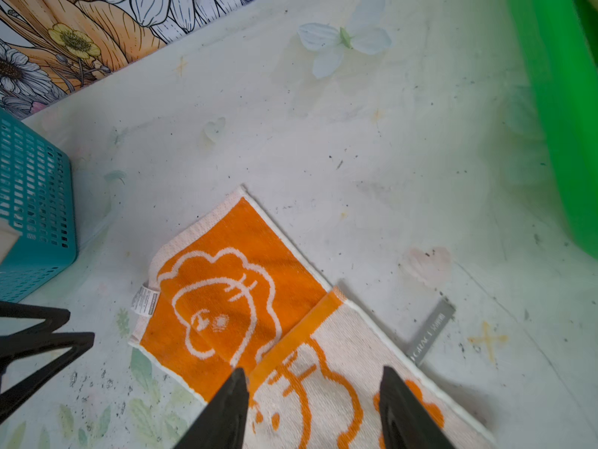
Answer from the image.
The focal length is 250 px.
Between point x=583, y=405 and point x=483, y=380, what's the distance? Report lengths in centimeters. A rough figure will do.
Just about 6 cm.
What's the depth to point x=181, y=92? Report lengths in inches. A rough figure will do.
Around 15 in.
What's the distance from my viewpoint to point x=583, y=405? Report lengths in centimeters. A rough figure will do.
Somewhere near 15 cm.
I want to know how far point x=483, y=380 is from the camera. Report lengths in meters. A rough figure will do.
0.17 m, roughly.
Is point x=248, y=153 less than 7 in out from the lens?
No.
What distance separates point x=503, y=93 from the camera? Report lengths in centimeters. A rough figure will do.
About 21 cm from the camera.
